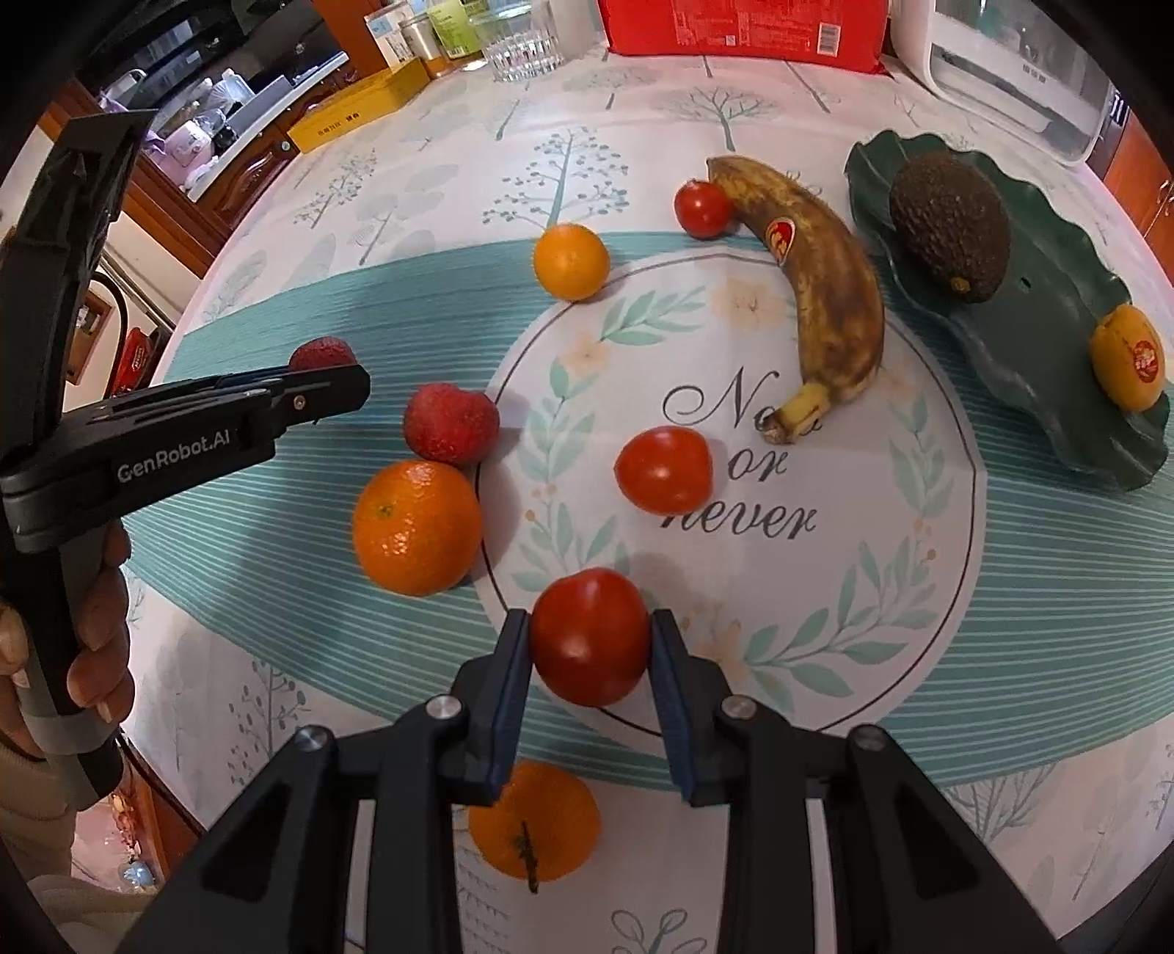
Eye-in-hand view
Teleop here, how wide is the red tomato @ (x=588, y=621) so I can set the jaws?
3.1 centimeters.

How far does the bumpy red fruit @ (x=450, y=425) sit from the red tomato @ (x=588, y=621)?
7.9 centimeters.

